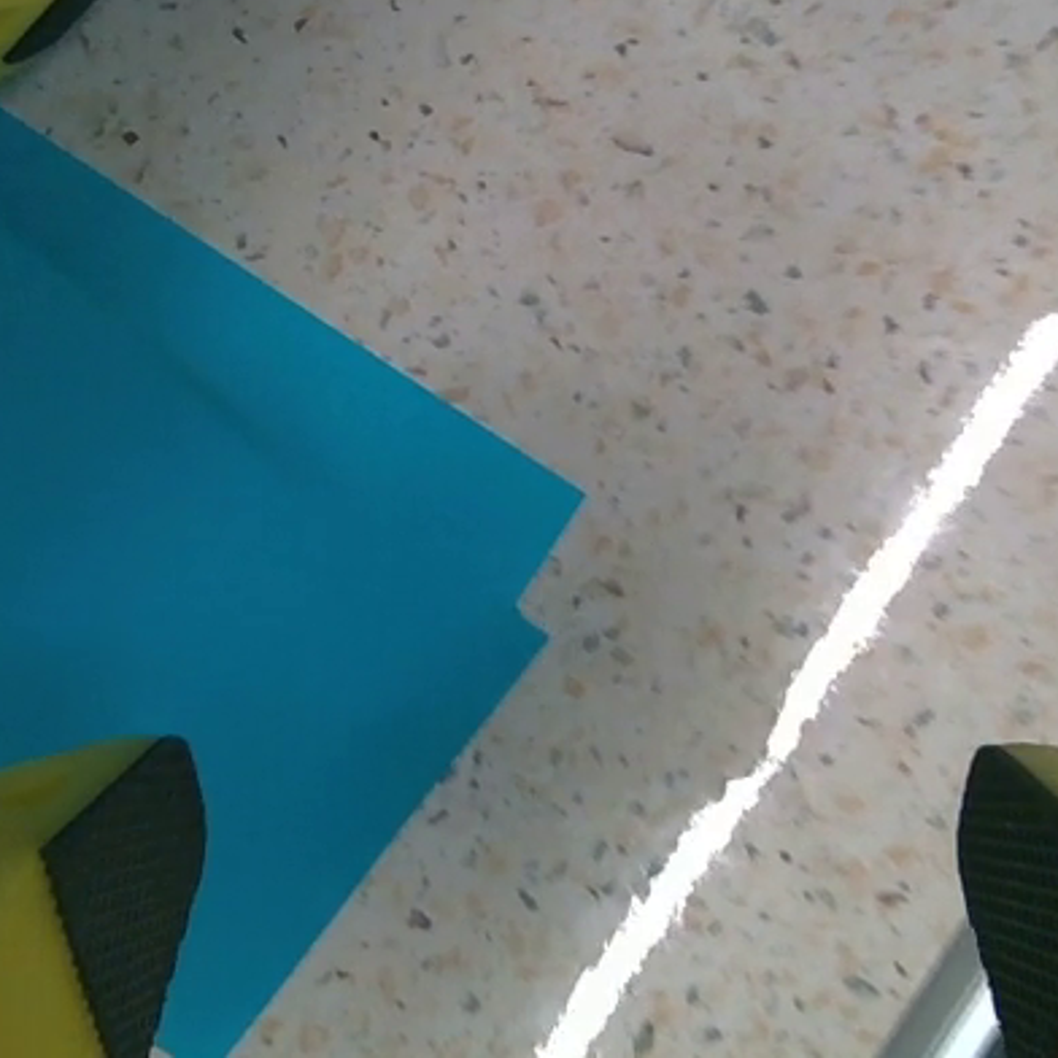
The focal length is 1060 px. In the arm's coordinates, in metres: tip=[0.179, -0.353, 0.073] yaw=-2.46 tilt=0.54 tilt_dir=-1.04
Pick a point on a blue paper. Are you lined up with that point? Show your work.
Blue paper: at (14, 530)
Spot straight below the gripper: (543, 665)
Error right in the picture ≈ -0.072 m
Error up in the picture ≈ 0.020 m
Picture right, in the arm's axes = (cos(yaw), sin(yaw)) = (cos(-2.46), sin(-2.46)) = (-0.777, -0.630)
Picture up, in the arm's axes = (-sin(yaw), cos(yaw)) = (0.630, -0.777)
Move = error right * picture right + error up * picture up = -0.072 * (-0.777, -0.630) + 0.020 * (0.630, -0.777) = (0.069, 0.030) m
New position = tip + move = (0.179, -0.353) + (0.069, 0.030) = (0.248, -0.323) m
Distance to move = sqrt(0.069^2 + 0.030^2) = 0.075 m
Lined up (within 0.02 m)? 0.075 >= 0.02, so no
